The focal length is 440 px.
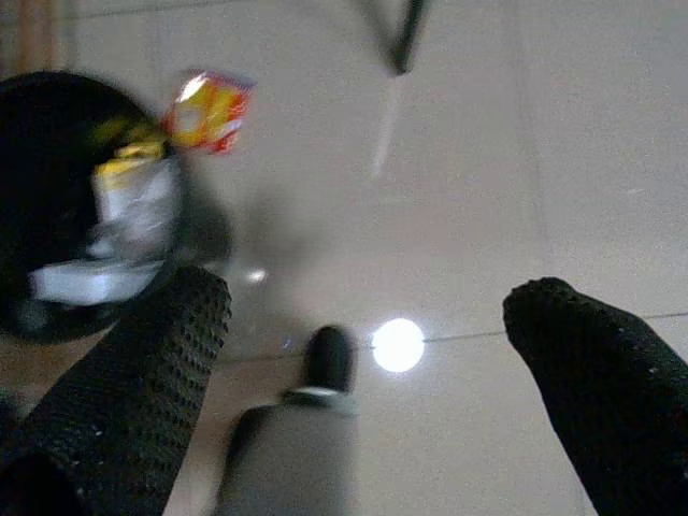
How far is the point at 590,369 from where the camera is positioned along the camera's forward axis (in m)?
0.074

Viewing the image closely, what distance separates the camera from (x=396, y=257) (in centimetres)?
64.3

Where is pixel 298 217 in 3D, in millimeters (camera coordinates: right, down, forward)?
(-68, -53, 650)

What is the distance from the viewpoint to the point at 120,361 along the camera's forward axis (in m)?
0.065

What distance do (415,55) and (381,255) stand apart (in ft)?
1.013

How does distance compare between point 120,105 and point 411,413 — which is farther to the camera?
point 411,413

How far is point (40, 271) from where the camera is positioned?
49.8 centimetres

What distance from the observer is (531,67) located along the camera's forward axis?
2.150 feet

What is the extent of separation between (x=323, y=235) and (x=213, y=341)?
1.836 feet

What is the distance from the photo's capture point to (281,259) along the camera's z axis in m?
0.647

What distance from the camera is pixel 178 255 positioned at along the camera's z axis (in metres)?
0.430

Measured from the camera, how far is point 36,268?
0.527m

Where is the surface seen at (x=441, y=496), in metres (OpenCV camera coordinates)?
(0.138, 0.346, 0.617)

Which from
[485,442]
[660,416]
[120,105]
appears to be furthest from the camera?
[485,442]

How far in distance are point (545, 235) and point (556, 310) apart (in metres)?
0.611

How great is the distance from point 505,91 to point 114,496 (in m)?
0.713

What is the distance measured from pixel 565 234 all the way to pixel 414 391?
1.049 ft

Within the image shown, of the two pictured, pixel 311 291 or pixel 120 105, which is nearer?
pixel 120 105

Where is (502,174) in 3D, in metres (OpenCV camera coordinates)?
(0.236, -0.117, 0.648)

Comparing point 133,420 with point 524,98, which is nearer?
point 133,420

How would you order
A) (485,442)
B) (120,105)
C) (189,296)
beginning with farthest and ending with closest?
(485,442), (120,105), (189,296)

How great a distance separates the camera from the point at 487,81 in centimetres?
65.6

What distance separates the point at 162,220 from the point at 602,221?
1.966 ft
